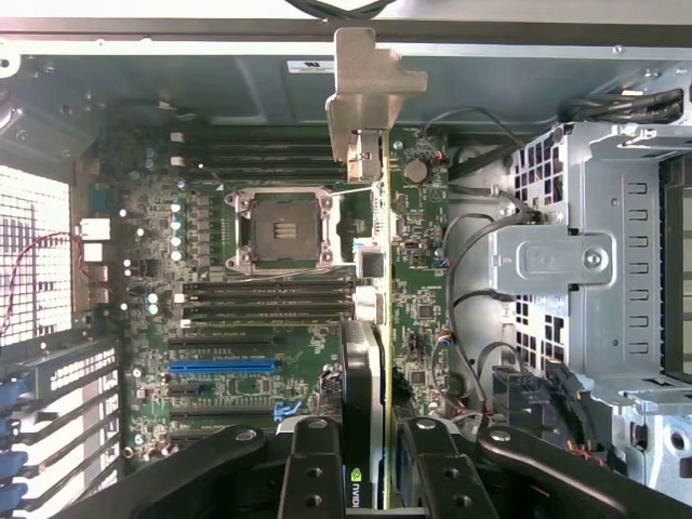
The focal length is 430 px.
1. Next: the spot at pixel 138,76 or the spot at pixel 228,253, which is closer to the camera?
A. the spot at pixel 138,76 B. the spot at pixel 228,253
A. the spot at pixel 138,76
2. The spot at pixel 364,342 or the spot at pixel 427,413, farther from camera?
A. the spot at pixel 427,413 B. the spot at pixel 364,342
A. the spot at pixel 427,413
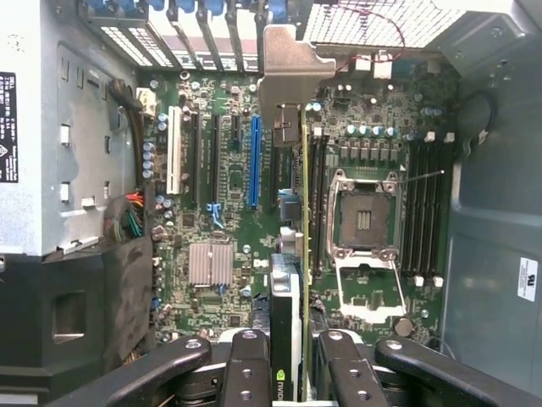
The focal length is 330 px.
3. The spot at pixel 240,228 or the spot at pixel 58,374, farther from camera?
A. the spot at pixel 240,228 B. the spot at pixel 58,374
A. the spot at pixel 240,228
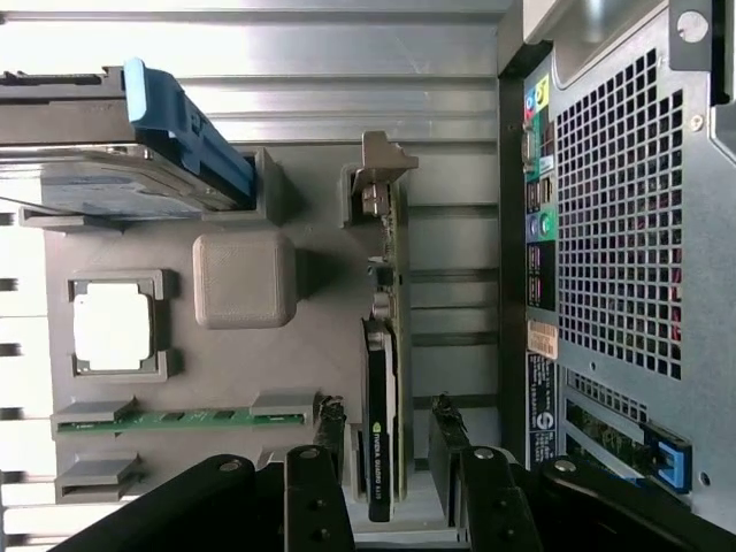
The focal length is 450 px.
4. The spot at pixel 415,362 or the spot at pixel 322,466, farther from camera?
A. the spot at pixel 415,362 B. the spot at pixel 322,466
A. the spot at pixel 415,362
